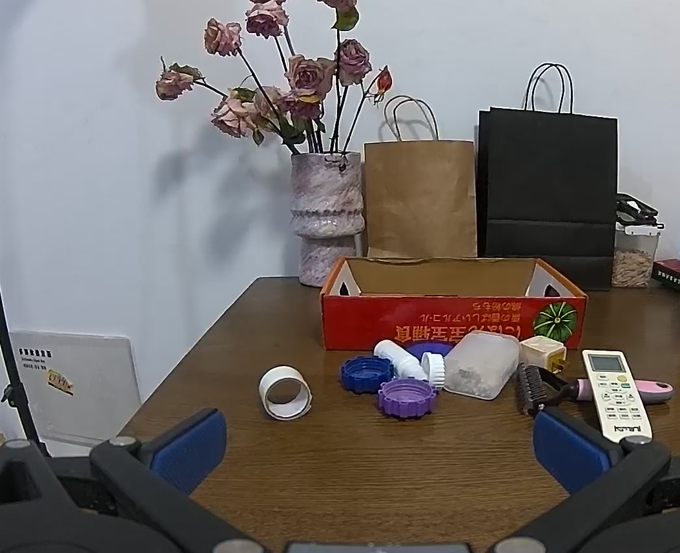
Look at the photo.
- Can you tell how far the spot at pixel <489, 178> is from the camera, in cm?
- 80.4 cm
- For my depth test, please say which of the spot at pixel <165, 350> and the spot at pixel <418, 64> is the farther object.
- the spot at pixel <165, 350>
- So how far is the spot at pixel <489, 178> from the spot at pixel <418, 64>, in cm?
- 27.5 cm
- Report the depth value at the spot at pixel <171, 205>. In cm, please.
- 99.0 cm
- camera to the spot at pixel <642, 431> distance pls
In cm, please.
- 33.6 cm
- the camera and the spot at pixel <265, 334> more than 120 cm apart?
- no
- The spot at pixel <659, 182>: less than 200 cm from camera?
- yes
